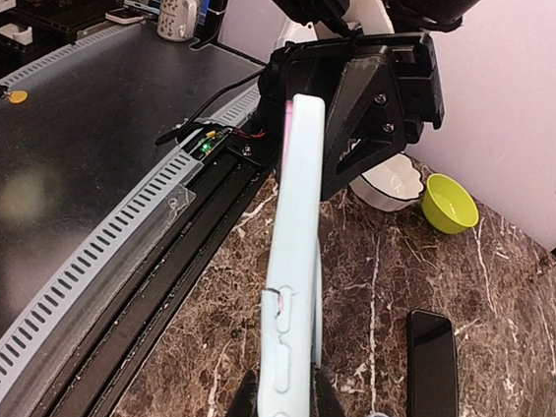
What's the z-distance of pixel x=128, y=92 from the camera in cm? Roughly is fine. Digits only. 49
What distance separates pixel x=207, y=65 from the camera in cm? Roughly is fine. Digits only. 62
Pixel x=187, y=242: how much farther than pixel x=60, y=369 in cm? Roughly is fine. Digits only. 13
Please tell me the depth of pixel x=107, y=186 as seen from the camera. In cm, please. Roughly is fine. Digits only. 37
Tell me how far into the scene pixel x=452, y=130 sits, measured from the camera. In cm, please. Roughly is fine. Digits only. 63
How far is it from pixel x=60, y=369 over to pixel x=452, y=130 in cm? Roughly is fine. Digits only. 75
